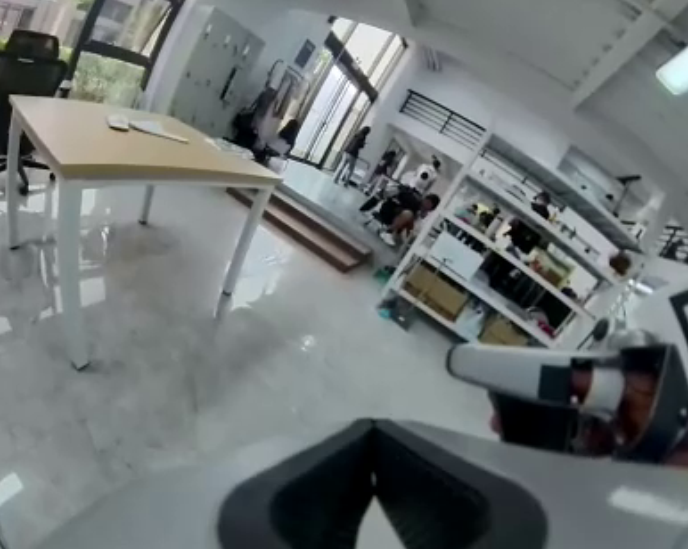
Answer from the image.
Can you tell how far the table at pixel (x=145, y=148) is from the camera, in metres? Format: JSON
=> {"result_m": 0.726}
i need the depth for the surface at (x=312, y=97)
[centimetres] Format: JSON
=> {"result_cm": 509.7}
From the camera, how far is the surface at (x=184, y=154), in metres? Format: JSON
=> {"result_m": 0.870}
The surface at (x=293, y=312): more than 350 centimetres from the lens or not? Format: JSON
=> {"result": false}
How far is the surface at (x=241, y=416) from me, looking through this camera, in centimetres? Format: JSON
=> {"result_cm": 90.2}
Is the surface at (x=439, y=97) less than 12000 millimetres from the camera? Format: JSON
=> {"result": true}
